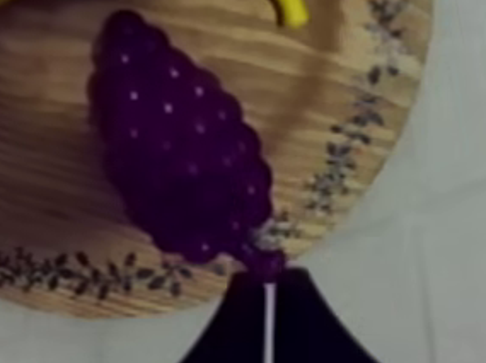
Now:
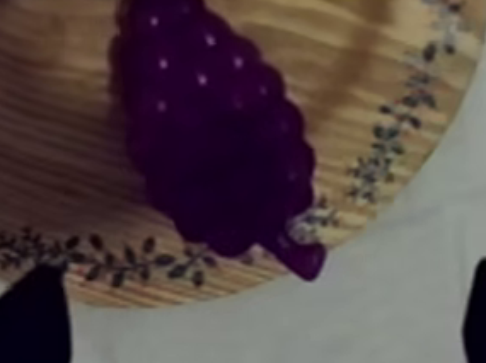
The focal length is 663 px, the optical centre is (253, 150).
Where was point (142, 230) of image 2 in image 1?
[124, 247]
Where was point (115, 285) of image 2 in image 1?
[101, 297]
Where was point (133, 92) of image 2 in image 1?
[109, 122]
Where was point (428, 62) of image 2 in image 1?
[374, 84]
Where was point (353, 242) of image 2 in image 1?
[314, 251]
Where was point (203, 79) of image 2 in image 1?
[169, 108]
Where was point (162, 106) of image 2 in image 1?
[135, 134]
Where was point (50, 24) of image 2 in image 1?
[34, 64]
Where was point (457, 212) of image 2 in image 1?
[412, 219]
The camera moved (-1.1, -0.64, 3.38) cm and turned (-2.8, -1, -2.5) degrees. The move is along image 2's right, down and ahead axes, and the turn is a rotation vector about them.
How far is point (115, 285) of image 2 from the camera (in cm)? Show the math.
In image 1: (101, 297)
Lens distortion: too large to triangulate
Depth ≈ 29.4 cm
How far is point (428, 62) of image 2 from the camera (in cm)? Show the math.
In image 1: (374, 84)
Lens distortion: too large to triangulate
Depth ≈ 29.5 cm
